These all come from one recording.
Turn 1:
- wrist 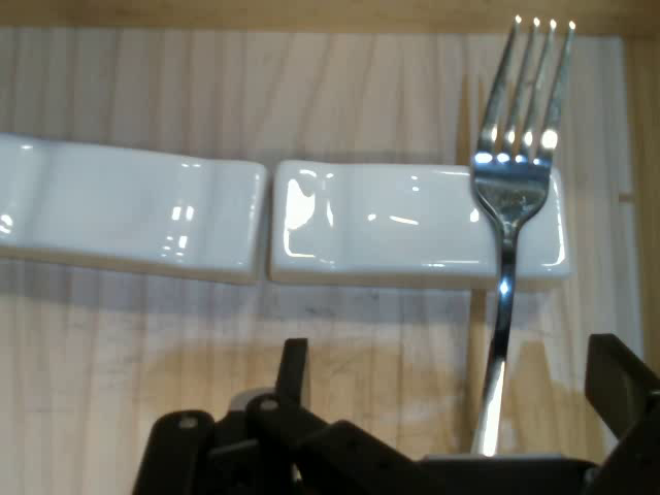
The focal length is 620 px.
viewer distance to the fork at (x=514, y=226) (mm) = 221
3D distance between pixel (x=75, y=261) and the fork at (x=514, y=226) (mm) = 157
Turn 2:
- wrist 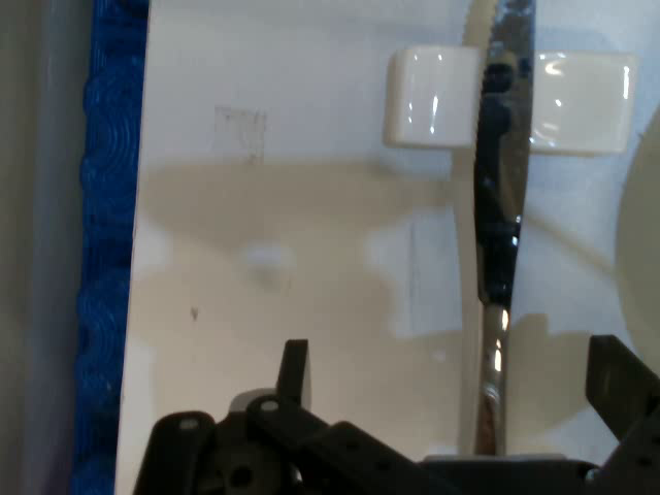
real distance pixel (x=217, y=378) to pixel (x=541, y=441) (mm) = 127
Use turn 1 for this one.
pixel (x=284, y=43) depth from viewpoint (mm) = 250
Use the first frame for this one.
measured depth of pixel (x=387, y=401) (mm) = 229
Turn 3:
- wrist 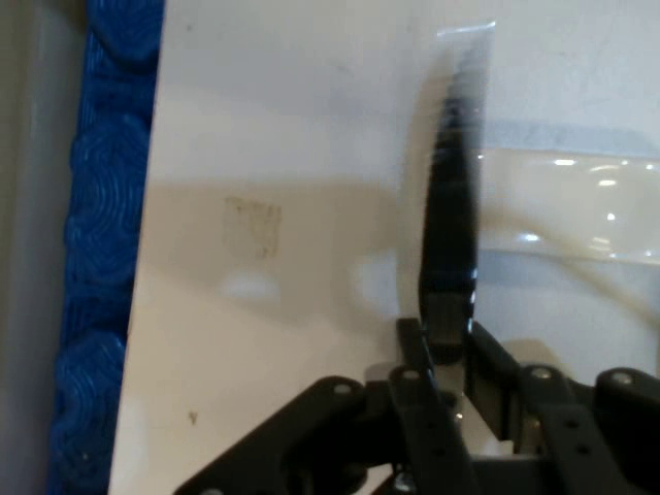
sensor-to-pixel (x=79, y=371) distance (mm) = 452
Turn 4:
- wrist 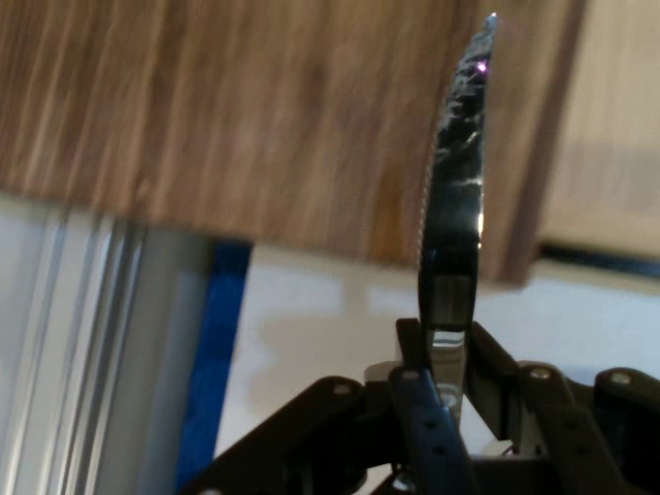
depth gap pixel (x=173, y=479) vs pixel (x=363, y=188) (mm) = 424
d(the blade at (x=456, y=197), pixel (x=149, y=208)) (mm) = 233
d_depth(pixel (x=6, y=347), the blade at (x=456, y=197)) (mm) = 376
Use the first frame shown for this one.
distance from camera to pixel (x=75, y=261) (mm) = 227
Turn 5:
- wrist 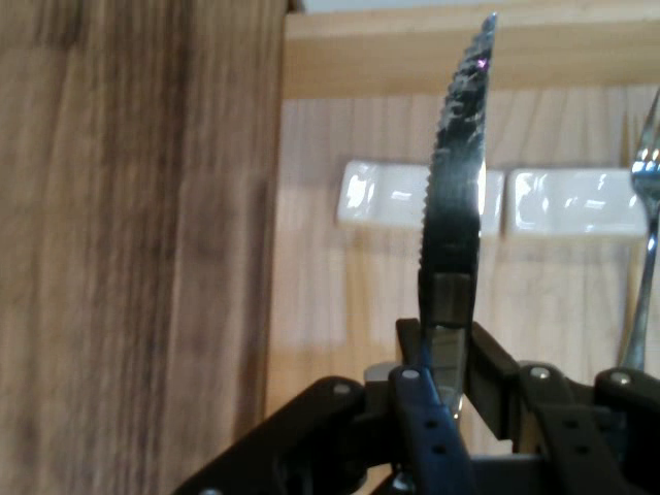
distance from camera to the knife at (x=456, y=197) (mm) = 146
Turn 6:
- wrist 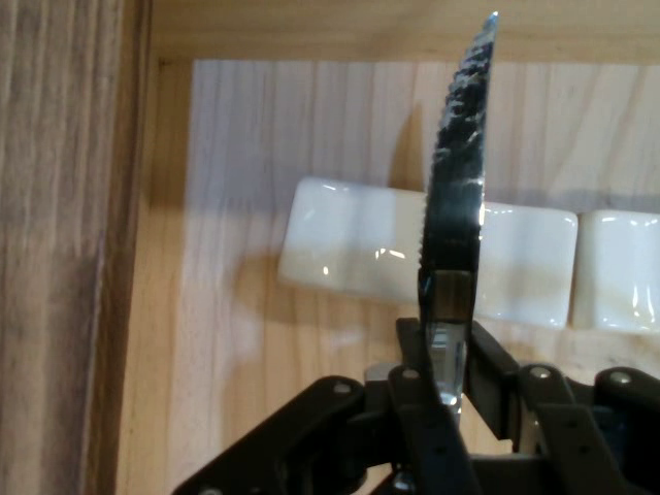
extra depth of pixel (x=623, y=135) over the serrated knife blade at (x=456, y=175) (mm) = 90
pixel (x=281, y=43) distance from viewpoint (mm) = 238
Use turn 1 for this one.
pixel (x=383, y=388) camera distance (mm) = 230
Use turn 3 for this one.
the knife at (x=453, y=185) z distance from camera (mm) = 151
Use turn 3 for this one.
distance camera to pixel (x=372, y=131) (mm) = 204
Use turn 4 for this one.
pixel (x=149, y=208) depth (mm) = 341
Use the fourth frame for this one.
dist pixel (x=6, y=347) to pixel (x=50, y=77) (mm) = 266
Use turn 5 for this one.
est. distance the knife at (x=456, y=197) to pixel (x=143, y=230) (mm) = 228
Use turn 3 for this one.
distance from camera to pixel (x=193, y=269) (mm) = 214
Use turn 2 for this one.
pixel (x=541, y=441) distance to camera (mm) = 238
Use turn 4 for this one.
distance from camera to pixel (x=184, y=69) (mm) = 341
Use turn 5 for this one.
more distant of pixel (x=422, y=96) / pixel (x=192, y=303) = pixel (x=422, y=96)
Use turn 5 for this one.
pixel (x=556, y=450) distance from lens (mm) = 101
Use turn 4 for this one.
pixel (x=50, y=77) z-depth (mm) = 359
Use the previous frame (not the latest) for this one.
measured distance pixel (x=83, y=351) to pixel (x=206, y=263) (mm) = 80
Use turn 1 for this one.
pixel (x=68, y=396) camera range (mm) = 229
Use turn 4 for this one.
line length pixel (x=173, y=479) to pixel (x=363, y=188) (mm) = 558
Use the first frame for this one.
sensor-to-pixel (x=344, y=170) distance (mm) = 226
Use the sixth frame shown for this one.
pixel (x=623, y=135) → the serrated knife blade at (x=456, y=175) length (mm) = 123
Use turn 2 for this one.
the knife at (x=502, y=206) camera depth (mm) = 201
